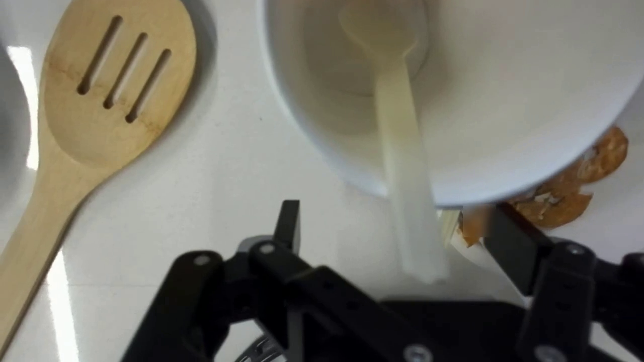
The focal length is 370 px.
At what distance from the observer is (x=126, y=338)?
0.22m

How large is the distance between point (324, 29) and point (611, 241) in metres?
0.20

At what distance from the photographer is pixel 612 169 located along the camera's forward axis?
0.20 metres

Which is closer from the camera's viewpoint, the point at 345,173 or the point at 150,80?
the point at 345,173

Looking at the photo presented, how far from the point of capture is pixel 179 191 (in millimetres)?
196

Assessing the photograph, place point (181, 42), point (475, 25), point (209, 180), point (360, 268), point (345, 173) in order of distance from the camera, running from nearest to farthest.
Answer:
point (345, 173), point (475, 25), point (181, 42), point (209, 180), point (360, 268)

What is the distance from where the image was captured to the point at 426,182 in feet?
0.28

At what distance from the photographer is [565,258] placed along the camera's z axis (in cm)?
10.8

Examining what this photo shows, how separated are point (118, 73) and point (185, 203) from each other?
7.1 cm

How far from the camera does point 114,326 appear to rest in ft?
0.72

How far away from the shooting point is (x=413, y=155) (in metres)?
0.09

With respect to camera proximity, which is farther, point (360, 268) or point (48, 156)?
point (360, 268)

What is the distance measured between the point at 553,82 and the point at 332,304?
8.3 cm

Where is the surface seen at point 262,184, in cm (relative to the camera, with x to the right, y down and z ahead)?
(-3.4, 0.1, 20.0)

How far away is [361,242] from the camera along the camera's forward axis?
8.60 inches

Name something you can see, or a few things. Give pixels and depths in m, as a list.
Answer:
- plastic fork [402, 136]: 0.097 m
- white-lined paper cup [493, 125]: 0.111 m

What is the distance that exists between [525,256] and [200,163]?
0.15 meters

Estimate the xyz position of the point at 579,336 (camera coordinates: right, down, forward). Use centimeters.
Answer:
(5.1, 3.1, 7.4)
